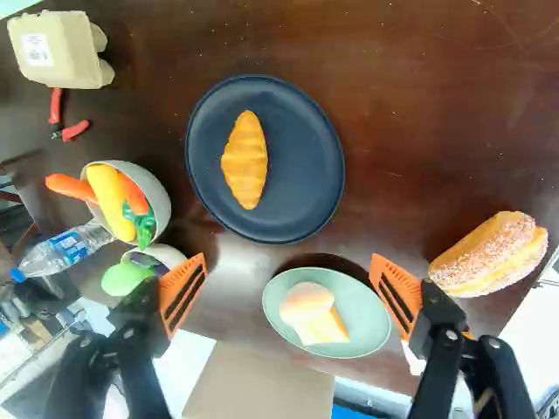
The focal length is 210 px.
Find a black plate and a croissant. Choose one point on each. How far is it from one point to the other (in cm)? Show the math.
Black plate: at (306, 175), depth ≈ 30.7 cm
Croissant: at (245, 159), depth ≈ 28.2 cm
Gap across the image ≈ 8.5 cm
Depth gap = 30.7 − 28.2 = 2.5 cm
Total distance = √(gap across the image² + depth gap²) = √(8.5² + 2.5²) = 8.9 cm
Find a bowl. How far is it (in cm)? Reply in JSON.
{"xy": [159, 193], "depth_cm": 36.5}
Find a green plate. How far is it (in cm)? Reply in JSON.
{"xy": [371, 317], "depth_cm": 38.9}
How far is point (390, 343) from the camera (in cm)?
41.3
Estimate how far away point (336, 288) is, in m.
0.384
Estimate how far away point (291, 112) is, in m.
0.270
